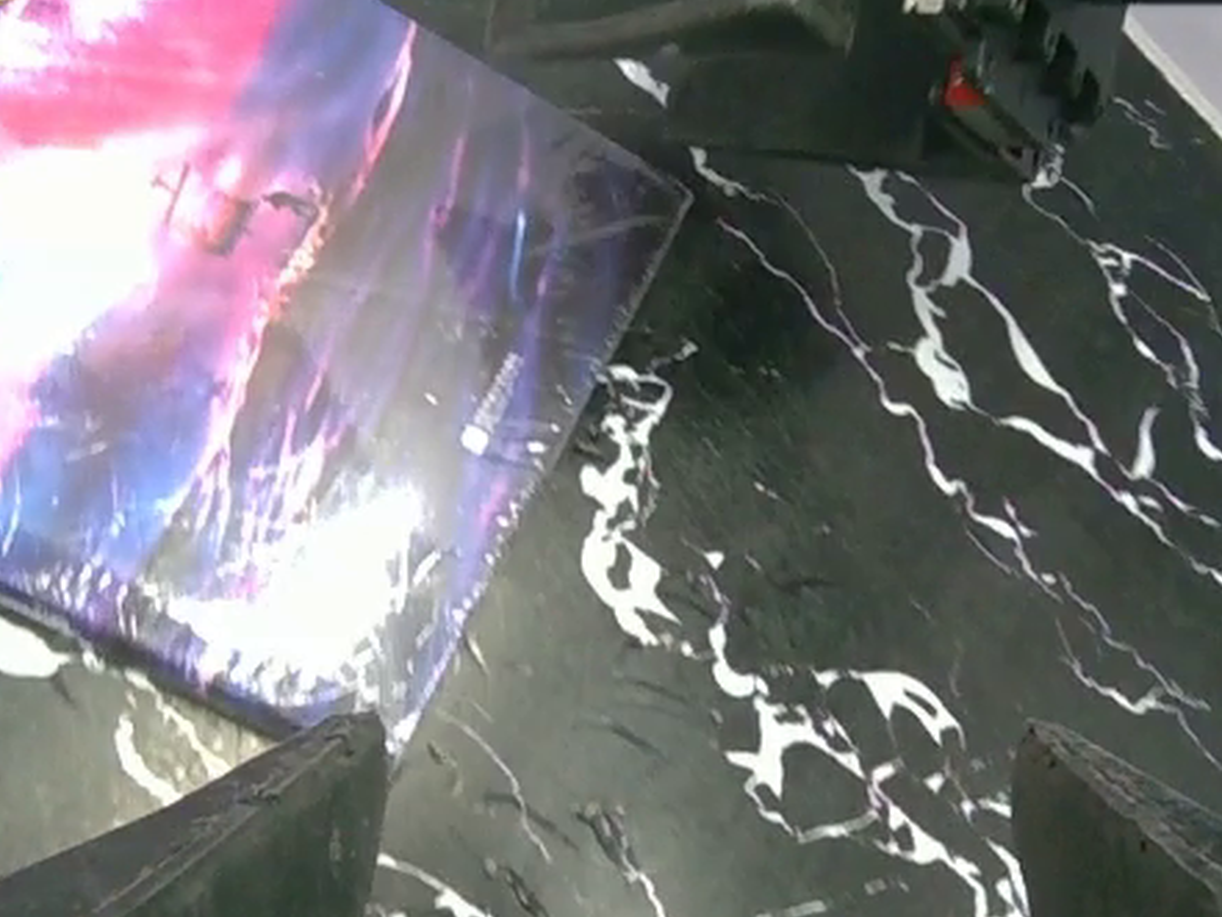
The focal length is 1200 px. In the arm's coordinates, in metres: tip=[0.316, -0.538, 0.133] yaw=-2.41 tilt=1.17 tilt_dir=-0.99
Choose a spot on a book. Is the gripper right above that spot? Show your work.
Book: pixel (84, 259)
Where the gripper would land: (519, 824)
Gap right in the image ≈ -0.093 m
Gap up in the image ≈ 0.102 m
Image right, in the arm's axes = (cos(yaw), sin(yaw)) = (cos(-2.41), sin(-2.41)) = (-0.744, -0.668)
Image up, in the arm's axes = (-sin(yaw), cos(yaw)) = (0.668, -0.744)
Move = gap right × image right + gap up × image up = -0.093 × (-0.744, -0.668) + 0.102 × (0.668, -0.744) = (0.137, -0.014) m
Target = tip + move = (0.316, -0.538) + (0.137, -0.014) = (0.453, -0.552) m
Length of the move = √(0.137² + (-0.014)²) = 0.138 m
Lined up (within 0.02 m)? 0.138 ≥ 0.02, so no
